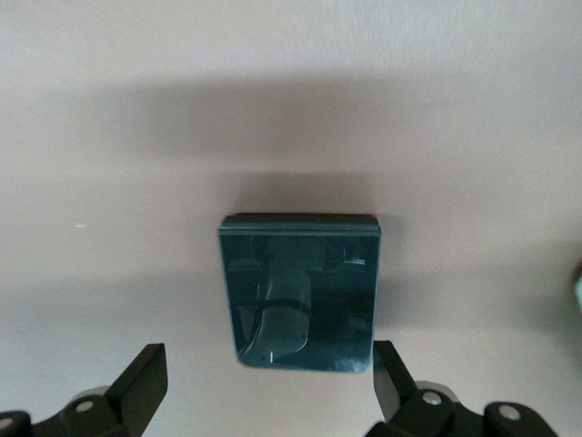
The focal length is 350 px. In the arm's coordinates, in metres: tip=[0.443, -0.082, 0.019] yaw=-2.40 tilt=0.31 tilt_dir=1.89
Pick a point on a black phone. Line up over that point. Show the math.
Black phone: pixel (300, 291)
Going straight down, the gripper lands at: (272, 337)
Offset right in the image ≈ 0.014 m
Offset up in the image ≈ 0.027 m
Image right, in the arm's axes = (cos(yaw), sin(yaw)) = (cos(-2.40), sin(-2.40)) = (-0.737, -0.675)
Image up, in the arm's axes = (-sin(yaw), cos(yaw)) = (0.675, -0.737)
Move = offset right * image right + offset up * image up = 0.014 * (-0.737, -0.675) + 0.027 * (0.675, -0.737) = (0.008, -0.029) m
New position = tip + move = (0.443, -0.082) + (0.008, -0.029) = (0.451, -0.111) m
Distance to move = sqrt(0.008^2 + (-0.029)^2) = 0.030 m
Lined up to begin with (within 0.02 m)? 0.030 >= 0.02, so no
